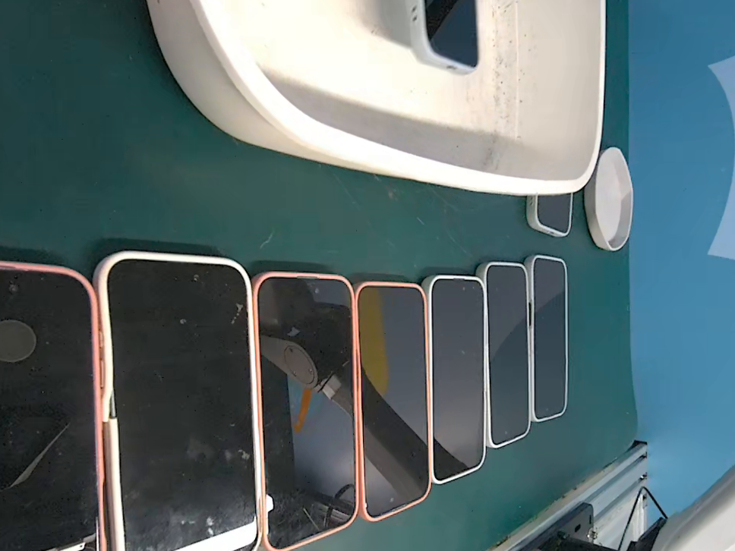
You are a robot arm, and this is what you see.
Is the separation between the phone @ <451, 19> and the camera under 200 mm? No.
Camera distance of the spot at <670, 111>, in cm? I'd estimate 67.8 cm.
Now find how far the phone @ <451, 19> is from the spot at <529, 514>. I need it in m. Somewhere around 0.410 m.
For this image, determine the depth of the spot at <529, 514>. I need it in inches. About 19.0 in.
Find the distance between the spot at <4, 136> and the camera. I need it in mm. Estimated at 207 mm.
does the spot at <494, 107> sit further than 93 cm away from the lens No.
